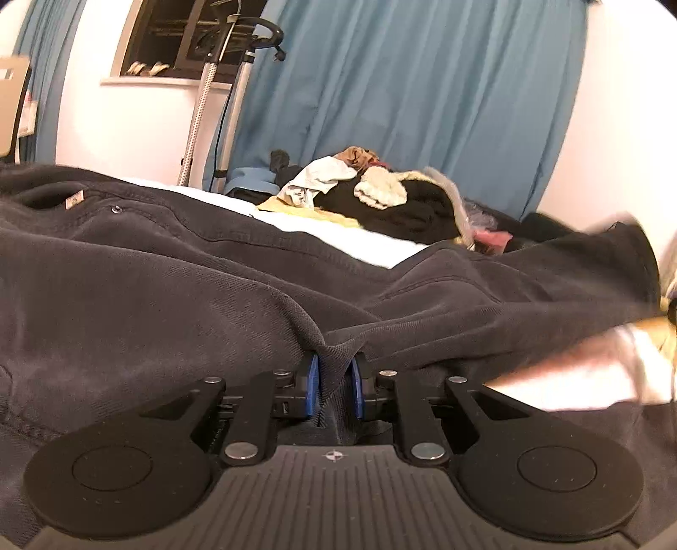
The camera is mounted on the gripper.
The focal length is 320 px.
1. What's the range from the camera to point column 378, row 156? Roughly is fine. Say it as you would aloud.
one hundred thirty-six centimetres
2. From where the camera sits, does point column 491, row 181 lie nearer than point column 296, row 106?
no
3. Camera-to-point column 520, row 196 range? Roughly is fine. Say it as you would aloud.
one hundred fifty-seven centimetres
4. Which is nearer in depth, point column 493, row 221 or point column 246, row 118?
point column 246, row 118
